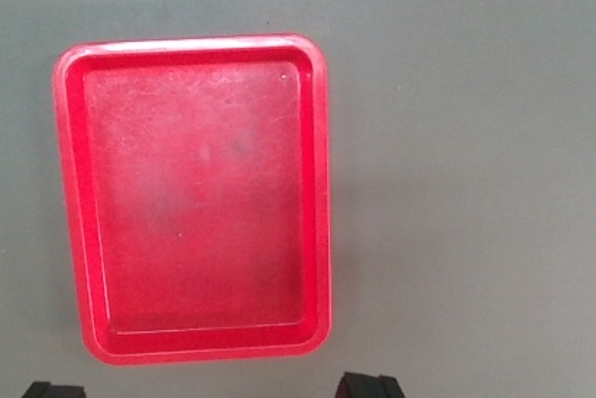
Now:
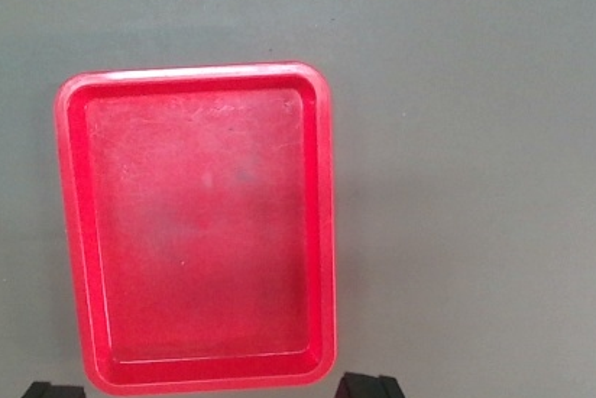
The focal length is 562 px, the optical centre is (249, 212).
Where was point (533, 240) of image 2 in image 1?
[525, 214]
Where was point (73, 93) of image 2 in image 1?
[71, 64]
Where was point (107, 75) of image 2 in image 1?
[105, 47]
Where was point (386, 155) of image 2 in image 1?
[382, 128]
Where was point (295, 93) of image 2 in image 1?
[292, 66]
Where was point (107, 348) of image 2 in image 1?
[105, 319]
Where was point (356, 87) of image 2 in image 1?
[352, 60]
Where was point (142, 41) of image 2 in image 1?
[140, 12]
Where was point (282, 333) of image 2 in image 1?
[278, 304]
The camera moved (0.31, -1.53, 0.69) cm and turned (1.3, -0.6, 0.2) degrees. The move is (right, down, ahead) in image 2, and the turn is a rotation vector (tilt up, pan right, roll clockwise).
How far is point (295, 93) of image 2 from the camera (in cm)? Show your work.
Match in image 1: (292, 66)
Lens distortion: small
Without the rotation = (292, 66) rotated by (-1.3, 0.6, -0.2) degrees = (297, 79)
Parallax in y = 79 - 93 = -14 px
Pixels from centre = 79 - 212 = -133 px
Depth = (focal length · move down - pixels from centre · move ahead) / parallax = (562 · (-1.53) - (-133) · 0.69) / (-14) = (-859.86 - (-91.77)) / (-14) = -768.09 / (-14) = 54.9 cm
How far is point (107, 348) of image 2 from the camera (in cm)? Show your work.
Match in image 1: (105, 319)
Lens distortion: small
Without the rotation = (105, 319) rotated by (-1.3, 0.6, -0.2) degrees = (111, 332)
Parallax in y = 332 - 348 = -16 px
Pixels from centre = 332 - 212 = 120 px
Depth = (focal length · move down - pixels from centre · move ahead) / parallax = (562 · (-1.53) - 120 · 0.69) / (-16) = (-859.86 - 82.8) / (-16) = -942.66 / (-16) = 58.9 cm
